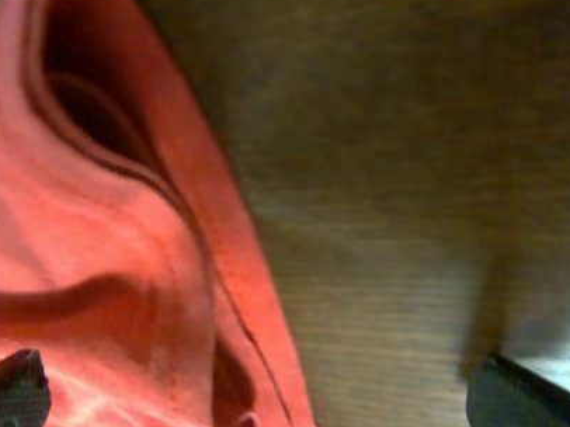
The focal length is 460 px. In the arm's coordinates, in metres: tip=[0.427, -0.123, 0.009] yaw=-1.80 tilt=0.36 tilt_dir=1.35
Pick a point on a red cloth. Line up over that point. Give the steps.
Red cloth: at (32, 221)
Where the gripper would land: (285, 321)
Offset right in the image ≈ -0.063 m
Offset up in the image ≈ 0.021 m
Image right, in the arm's axes = (cos(yaw), sin(yaw)) = (cos(-1.80), sin(-1.80)) = (-0.227, -0.974)
Image up, in the arm's axes = (-sin(yaw), cos(yaw)) = (0.974, -0.227)
Move = offset right × image right + offset up × image up = -0.063 × (-0.227, -0.974) + 0.021 × (0.974, -0.227) = (0.035, 0.057) m
Target = tip + move = (0.427, -0.123) + (0.035, 0.057) = (0.462, -0.066) m
Length of the move = √(0.035² + 0.057²) = 0.067 m
Lined up before moving (within 0.02 m)? 0.067 ≥ 0.02, so no
